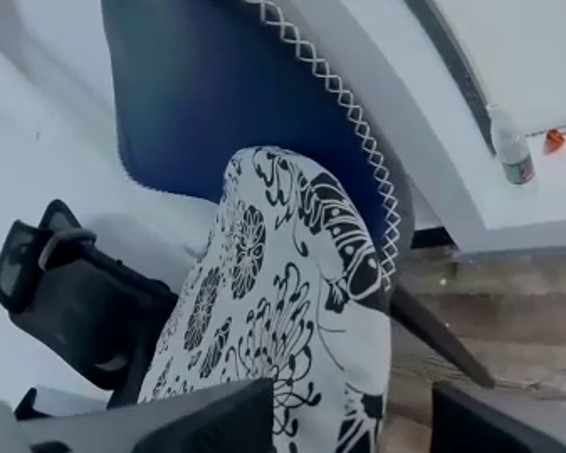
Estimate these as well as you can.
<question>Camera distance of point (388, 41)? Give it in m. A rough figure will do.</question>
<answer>Close to 0.33 m.</answer>
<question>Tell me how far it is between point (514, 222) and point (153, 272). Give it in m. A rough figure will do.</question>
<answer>It comes to 1.28 m.</answer>
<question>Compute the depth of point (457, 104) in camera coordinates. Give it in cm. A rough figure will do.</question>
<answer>It's about 45 cm away.</answer>
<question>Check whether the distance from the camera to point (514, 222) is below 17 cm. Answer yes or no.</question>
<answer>No</answer>
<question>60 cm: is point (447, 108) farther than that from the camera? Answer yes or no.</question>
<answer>No</answer>
